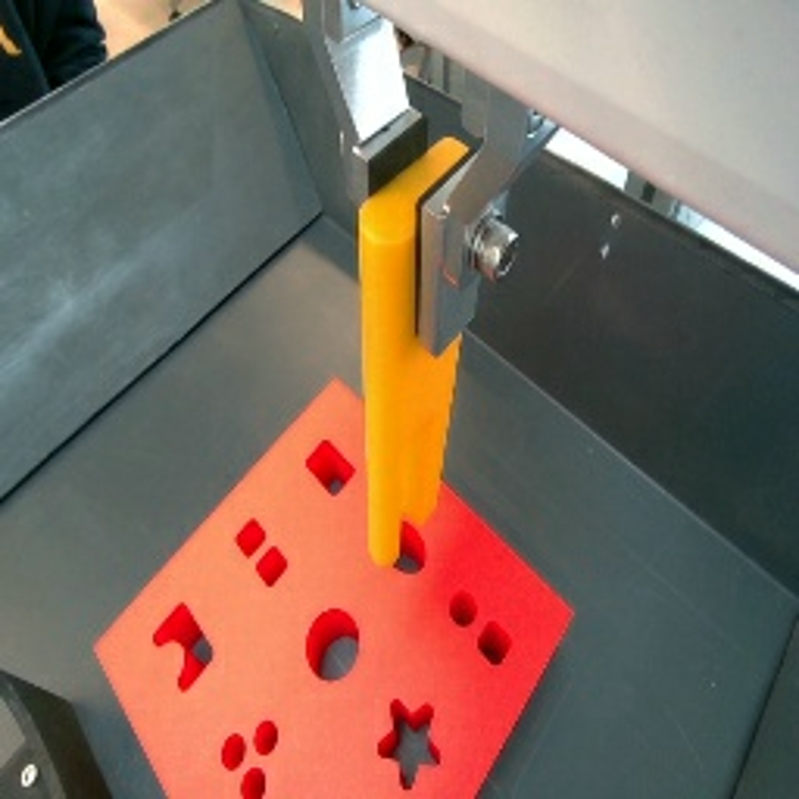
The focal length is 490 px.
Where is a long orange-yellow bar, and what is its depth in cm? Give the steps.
Pixel: (407, 388)
Edges: (401, 523), (412, 167)
Size in the image = √((412 - 401)² + (523 - 167)²) = 356 px
Physical size ≈ 13.4 cm
Depth = focal length · physical size / size in the image = 490 · 13.4 / 356 = 18.4 cm
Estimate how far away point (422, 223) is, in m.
0.123
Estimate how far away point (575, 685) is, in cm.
34.7
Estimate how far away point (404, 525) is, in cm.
36.0
